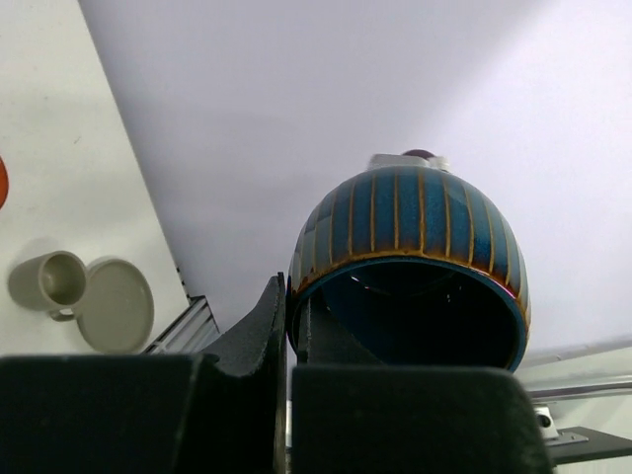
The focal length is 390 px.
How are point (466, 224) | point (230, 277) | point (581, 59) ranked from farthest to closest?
point (230, 277), point (581, 59), point (466, 224)

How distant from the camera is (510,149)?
2.135 feet

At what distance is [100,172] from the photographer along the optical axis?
1.969 feet

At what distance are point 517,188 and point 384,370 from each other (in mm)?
738

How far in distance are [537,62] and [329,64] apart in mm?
327

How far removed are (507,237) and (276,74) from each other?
0.617 metres

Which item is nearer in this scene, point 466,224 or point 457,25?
point 466,224

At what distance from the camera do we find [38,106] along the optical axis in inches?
20.12

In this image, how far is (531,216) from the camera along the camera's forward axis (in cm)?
69.1

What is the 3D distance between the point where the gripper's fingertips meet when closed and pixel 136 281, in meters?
0.541

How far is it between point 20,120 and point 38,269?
207mm

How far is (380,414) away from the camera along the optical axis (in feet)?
0.099

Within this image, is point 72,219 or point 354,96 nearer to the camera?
point 72,219

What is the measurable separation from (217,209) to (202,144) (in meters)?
0.125

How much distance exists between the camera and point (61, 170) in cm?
52.8

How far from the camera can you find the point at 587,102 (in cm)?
61.2

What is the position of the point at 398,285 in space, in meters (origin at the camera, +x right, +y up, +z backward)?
(0.035, -0.020, -0.163)

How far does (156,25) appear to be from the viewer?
65.6 cm

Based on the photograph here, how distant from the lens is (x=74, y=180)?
54.7 cm

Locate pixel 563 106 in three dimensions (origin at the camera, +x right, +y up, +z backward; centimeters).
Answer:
(40.2, 21.6, -61.8)

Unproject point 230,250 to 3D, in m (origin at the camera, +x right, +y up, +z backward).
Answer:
(-0.169, -0.022, -0.777)

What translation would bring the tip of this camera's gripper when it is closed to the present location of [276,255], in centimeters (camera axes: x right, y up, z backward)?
(-6.9, -1.3, -61.7)

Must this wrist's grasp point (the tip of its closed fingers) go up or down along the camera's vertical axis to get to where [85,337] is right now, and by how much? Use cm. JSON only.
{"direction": "down", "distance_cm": 11.2}

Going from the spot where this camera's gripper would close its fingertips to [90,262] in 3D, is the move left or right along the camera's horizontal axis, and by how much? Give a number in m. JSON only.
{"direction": "left", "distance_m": 0.313}

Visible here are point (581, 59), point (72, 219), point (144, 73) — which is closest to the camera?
point (72, 219)
